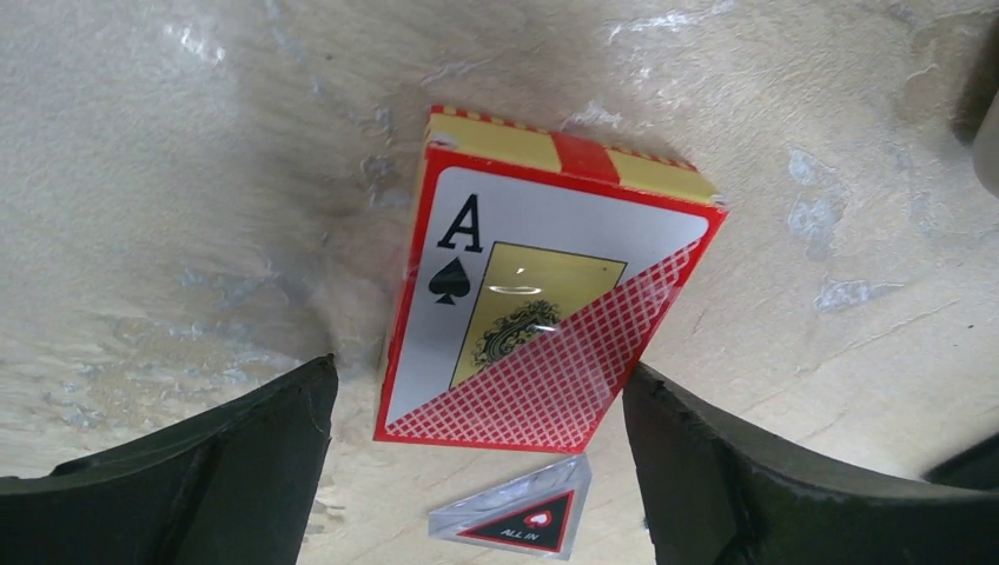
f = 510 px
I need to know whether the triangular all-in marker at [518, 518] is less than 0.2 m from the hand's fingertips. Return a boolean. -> true
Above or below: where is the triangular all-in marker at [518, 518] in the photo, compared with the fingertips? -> below
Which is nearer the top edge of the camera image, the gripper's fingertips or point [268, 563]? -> the gripper's fingertips
